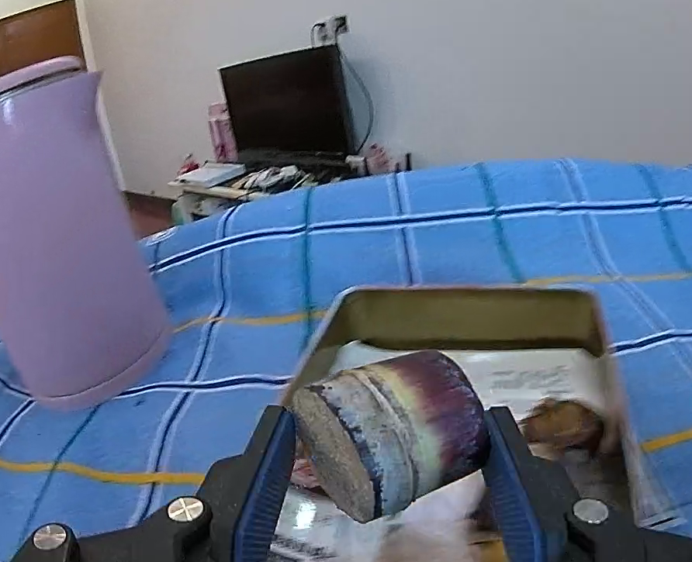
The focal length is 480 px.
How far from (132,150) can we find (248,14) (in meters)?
2.063

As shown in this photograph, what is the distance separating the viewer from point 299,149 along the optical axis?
198.6cm

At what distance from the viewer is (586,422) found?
0.607 ft

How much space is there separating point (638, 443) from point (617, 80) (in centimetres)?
129.4

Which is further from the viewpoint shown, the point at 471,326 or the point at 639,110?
the point at 639,110

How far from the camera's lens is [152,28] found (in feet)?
8.713

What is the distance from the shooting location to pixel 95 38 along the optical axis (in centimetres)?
335.4

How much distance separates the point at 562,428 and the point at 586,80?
1337 millimetres

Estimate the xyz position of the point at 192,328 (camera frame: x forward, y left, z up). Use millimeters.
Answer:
(363, 122, -37)

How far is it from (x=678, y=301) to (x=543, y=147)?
1.250m

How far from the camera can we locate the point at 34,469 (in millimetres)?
240

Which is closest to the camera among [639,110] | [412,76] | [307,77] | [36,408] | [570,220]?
[36,408]

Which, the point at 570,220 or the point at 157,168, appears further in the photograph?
the point at 157,168

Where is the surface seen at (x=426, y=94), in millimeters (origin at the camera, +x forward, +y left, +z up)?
(1595, -277, 666)

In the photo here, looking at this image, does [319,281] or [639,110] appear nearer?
[319,281]

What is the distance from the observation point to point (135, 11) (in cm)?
272.7

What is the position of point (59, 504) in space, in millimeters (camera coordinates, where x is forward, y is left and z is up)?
(212, 165, -123)

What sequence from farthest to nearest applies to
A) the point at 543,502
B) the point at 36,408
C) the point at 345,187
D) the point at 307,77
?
1. the point at 307,77
2. the point at 345,187
3. the point at 36,408
4. the point at 543,502

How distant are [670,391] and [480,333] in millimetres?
121

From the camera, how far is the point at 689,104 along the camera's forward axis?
39.10 inches

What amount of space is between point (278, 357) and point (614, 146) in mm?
1312

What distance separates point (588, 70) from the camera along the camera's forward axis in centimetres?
116.5

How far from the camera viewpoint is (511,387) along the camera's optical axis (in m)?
0.247
